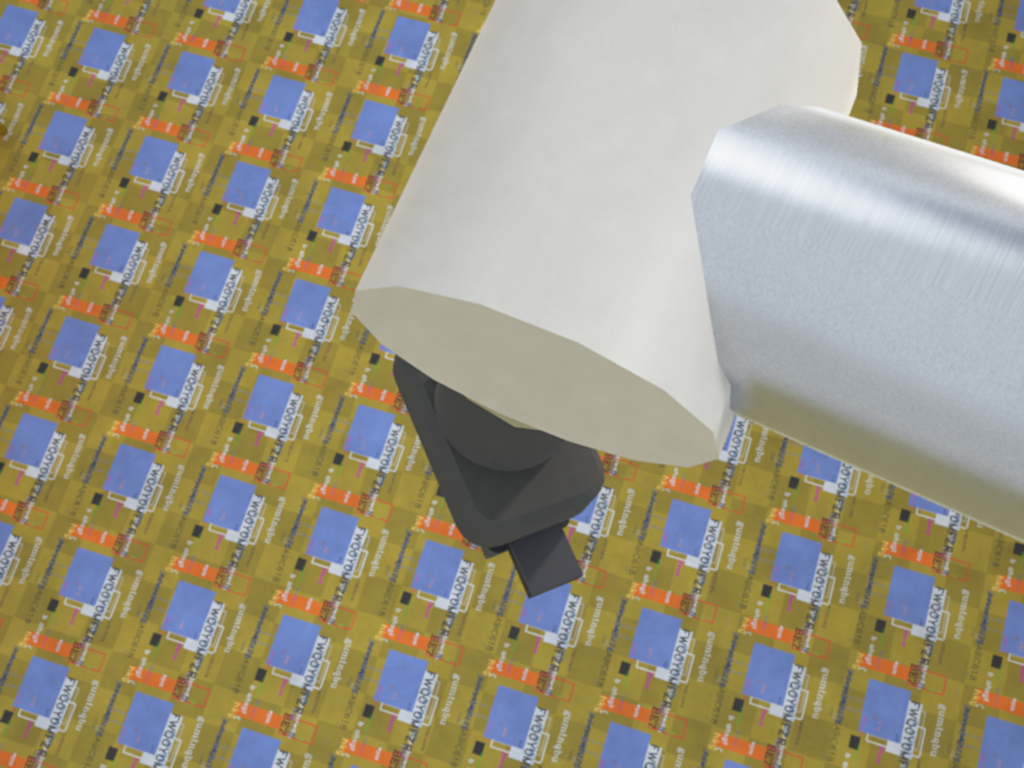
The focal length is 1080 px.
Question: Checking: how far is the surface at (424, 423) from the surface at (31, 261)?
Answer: That's roughly 55.7 in.

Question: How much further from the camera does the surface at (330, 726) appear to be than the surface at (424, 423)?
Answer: The surface at (330, 726) is farther by 40.3 in.

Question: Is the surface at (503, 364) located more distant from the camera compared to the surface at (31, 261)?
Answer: no

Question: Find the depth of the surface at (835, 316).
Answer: Roughly 8.6 in from the viewpoint.

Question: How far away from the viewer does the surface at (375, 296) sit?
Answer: Approximately 9.8 in.

